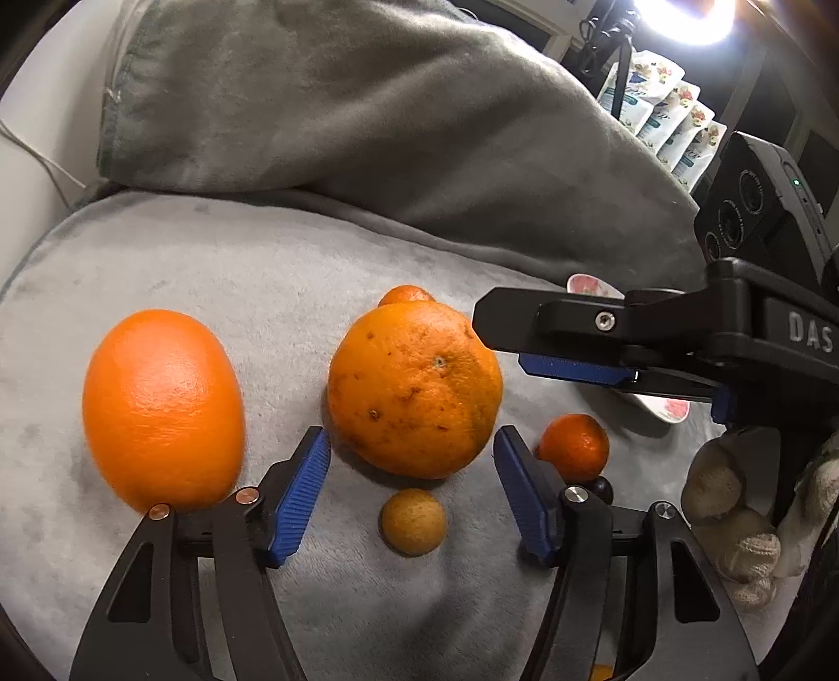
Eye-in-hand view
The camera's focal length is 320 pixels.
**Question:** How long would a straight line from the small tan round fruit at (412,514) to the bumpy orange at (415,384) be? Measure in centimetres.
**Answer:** 4.9 cm.

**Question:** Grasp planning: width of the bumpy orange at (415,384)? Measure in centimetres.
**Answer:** 6.6 cm.

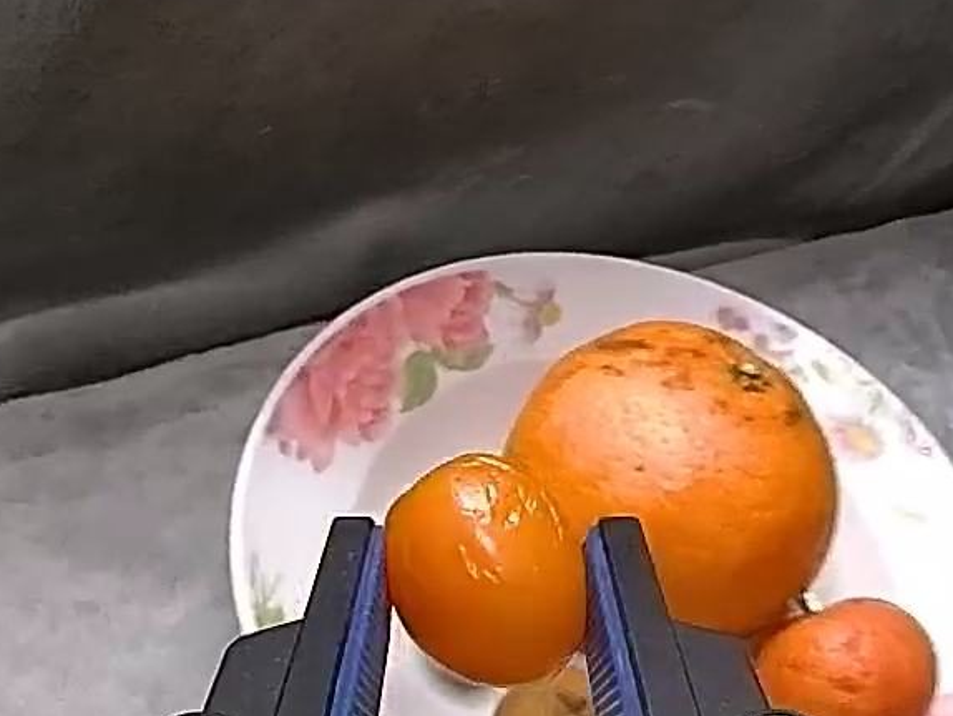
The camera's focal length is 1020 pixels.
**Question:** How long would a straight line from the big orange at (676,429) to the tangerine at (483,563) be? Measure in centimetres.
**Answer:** 8.8 cm.

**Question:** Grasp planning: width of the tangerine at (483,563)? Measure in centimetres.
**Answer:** 2.2 cm.

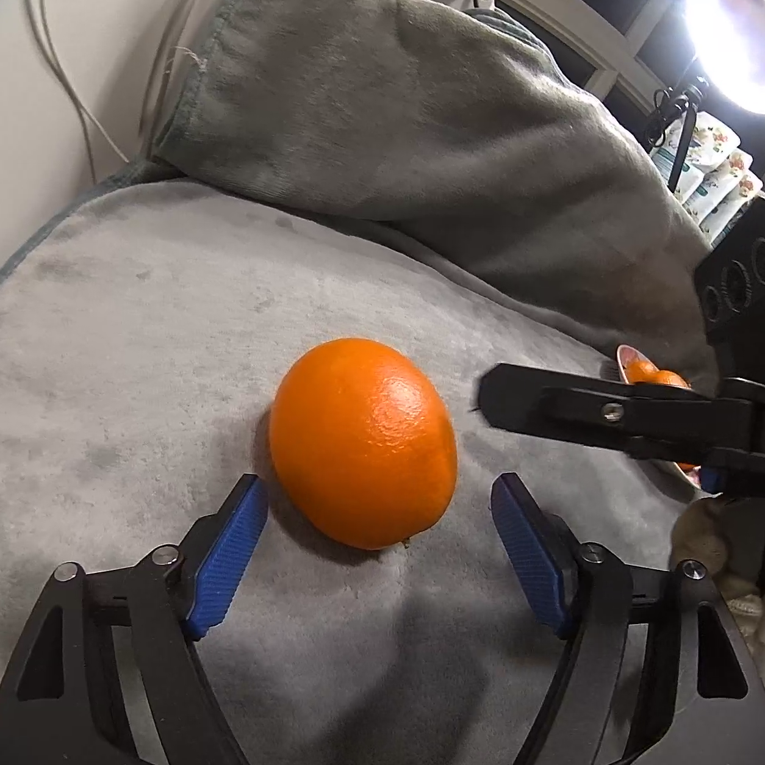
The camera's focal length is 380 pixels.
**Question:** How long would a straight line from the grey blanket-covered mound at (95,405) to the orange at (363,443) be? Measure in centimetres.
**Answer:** 10.5 cm.

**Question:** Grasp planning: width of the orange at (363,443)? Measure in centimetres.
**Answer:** 5.9 cm.

